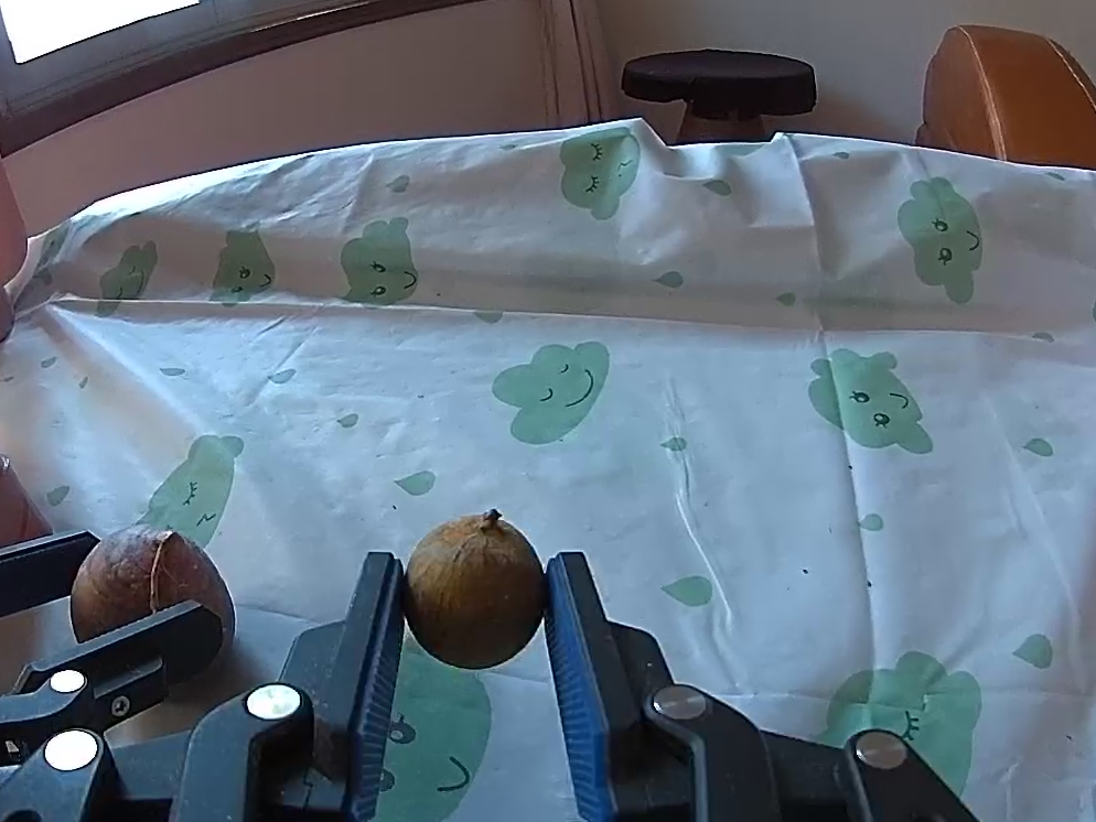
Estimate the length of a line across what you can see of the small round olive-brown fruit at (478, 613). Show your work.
Actual span ≈ 2.7 cm
Opposite edges: (456, 519), (491, 666)
Span in pixels = √((491 − 456)² + (666 − 519)²) = 151 px
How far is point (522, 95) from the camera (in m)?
2.105
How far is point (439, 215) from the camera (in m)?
0.346
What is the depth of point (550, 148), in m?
0.342
